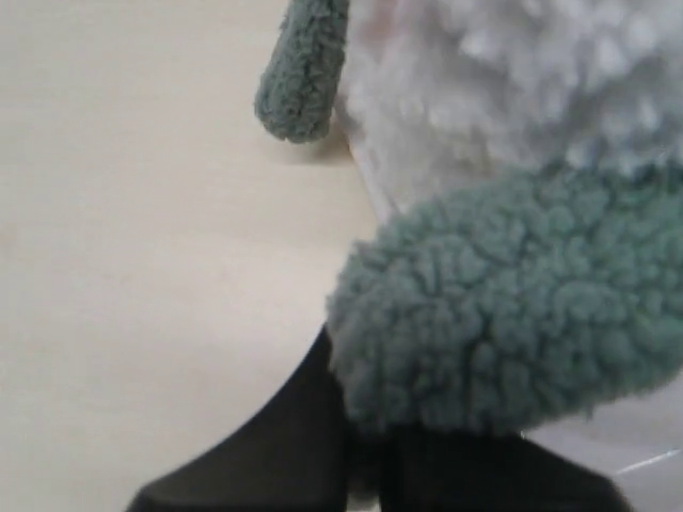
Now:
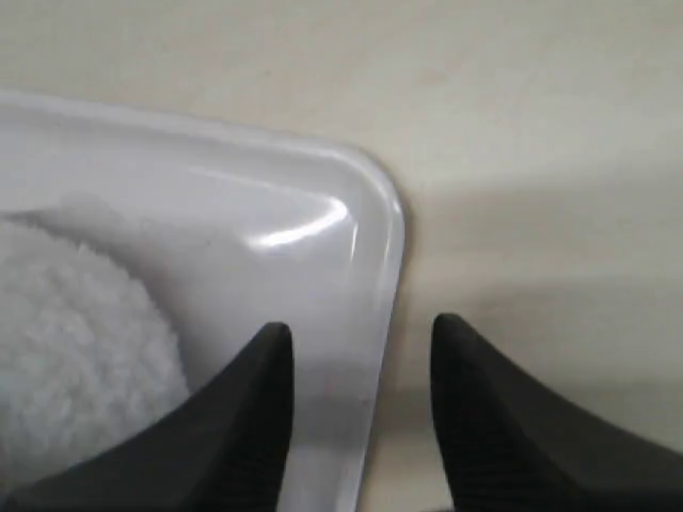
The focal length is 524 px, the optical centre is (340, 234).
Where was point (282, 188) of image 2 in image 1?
out of view
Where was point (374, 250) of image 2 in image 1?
out of view
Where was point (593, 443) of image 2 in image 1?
on the gripper
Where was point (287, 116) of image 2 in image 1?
out of view
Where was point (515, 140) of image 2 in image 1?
out of view
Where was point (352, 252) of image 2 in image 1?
out of view
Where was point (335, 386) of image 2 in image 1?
out of view
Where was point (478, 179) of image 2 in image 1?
out of view
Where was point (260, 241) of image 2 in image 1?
out of view
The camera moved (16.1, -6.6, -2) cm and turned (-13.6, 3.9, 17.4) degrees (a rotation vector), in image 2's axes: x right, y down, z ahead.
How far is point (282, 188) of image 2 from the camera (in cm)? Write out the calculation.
Match in image 1: out of view, so can't triangulate
Depth by eye ≈ 19.7 cm
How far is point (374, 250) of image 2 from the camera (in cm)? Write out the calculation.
Match in image 1: out of view, so can't triangulate
Depth by eye ≈ 18.8 cm
